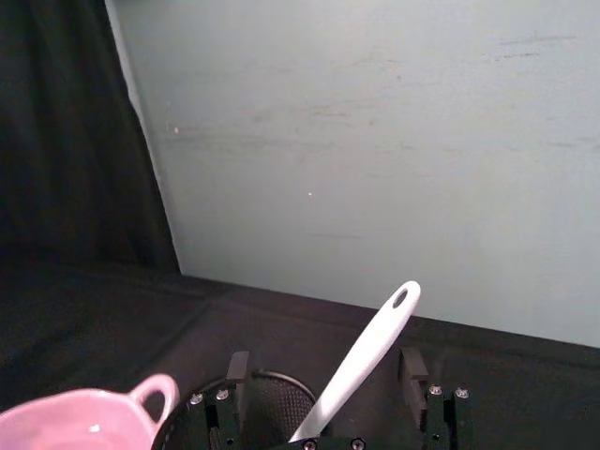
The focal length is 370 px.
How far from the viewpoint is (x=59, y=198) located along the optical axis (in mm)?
809

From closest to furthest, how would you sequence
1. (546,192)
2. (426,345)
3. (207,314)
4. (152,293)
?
(426,345) → (207,314) → (152,293) → (546,192)

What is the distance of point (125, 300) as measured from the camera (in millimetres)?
502

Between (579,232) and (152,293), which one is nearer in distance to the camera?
(152,293)

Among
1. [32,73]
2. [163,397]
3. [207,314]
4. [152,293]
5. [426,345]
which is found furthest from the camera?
[32,73]

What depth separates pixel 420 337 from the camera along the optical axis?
38.2 cm

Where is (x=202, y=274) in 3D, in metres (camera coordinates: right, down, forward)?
(-0.256, 0.128, 0.982)

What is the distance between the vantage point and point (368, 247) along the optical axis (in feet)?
2.453

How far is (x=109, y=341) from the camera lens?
1.387 ft

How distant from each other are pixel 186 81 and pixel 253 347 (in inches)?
24.33

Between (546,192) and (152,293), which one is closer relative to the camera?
(152,293)

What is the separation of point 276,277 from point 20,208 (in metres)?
0.564

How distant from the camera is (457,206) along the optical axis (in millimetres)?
648

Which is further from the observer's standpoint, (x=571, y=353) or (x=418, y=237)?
(x=418, y=237)

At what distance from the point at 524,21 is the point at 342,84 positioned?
279mm

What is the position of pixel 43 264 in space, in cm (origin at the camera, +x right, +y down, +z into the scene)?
(-44.9, 6.8, 64.2)

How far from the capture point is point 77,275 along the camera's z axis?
0.590 meters

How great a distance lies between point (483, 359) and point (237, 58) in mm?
653

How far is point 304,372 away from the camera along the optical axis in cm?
35.5

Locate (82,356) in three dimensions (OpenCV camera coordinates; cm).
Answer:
(-23.8, 14.4, 40.3)

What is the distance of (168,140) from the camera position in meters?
0.864

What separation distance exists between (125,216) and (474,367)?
0.823 meters

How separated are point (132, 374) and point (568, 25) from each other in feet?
2.277
